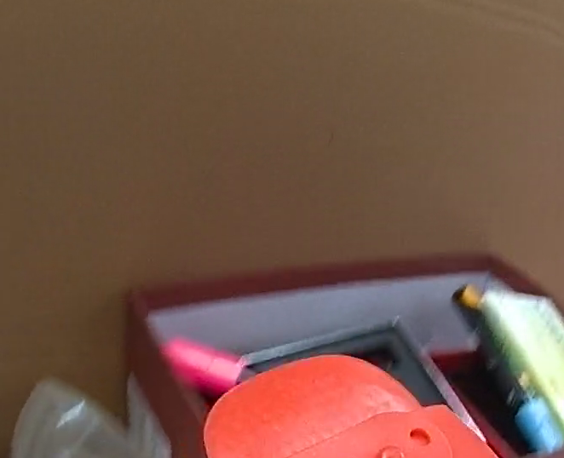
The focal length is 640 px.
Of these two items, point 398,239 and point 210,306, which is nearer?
point 210,306

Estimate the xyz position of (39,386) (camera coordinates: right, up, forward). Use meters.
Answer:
(-0.127, -0.078, 0.312)

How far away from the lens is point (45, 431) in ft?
0.986

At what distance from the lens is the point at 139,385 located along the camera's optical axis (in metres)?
0.352

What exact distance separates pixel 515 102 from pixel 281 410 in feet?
1.107

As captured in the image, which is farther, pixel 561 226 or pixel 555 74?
pixel 561 226

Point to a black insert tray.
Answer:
[369, 344]

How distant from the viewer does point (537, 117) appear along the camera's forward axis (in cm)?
45.3

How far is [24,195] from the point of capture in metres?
0.307

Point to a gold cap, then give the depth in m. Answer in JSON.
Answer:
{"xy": [470, 297], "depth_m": 0.398}

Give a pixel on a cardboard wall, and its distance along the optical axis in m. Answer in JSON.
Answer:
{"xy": [283, 97], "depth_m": 0.354}

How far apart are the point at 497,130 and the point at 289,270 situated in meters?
0.181

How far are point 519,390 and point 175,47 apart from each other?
0.858 feet

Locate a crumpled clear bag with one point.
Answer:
[79, 454]

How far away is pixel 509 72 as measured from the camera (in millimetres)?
423

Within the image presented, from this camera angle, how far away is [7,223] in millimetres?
308

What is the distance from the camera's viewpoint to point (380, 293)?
16.80 inches

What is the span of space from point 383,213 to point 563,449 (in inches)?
7.57

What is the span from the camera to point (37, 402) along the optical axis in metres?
0.307

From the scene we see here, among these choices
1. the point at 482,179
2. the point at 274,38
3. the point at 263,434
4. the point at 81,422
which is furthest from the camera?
the point at 482,179

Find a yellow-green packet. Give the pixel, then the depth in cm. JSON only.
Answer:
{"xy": [557, 362], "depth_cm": 36.5}

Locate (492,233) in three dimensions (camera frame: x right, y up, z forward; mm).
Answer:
(160, 1, 478)
